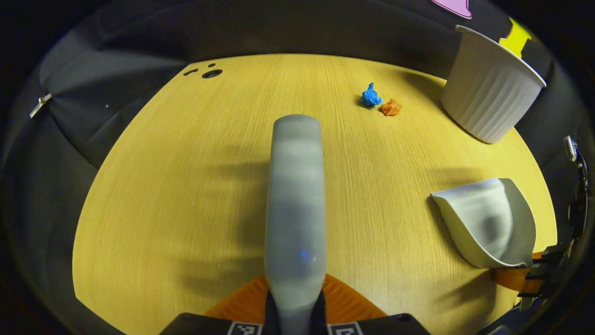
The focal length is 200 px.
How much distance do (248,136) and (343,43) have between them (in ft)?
1.35

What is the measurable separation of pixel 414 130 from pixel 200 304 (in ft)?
1.38

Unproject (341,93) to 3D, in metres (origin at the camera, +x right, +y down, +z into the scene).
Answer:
(0.086, -0.167, 0.363)

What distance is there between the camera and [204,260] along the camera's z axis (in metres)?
0.17

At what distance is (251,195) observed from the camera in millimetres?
224

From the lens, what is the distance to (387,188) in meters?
0.23

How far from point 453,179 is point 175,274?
407 millimetres

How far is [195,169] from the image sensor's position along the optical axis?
0.25m

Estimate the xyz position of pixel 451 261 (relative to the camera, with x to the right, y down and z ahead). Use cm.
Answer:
(19.6, 12.8, 16.6)

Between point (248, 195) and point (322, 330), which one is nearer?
point (322, 330)

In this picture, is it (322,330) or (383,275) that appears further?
(383,275)

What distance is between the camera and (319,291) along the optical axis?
0.09m

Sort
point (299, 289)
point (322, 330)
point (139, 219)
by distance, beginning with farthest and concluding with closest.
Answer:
point (139, 219)
point (299, 289)
point (322, 330)

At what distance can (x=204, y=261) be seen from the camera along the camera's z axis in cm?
17.2

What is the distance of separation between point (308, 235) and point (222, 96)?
0.37 m

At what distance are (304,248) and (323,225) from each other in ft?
0.06

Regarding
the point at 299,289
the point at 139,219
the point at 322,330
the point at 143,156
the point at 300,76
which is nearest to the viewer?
the point at 322,330

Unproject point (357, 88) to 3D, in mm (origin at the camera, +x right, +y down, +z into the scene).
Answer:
(126, -191, 378)

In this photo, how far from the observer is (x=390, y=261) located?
0.18m

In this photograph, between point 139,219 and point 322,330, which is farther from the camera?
point 139,219

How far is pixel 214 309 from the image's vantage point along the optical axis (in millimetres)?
73

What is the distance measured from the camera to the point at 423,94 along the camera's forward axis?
0.39 m

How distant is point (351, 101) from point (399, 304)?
366 mm
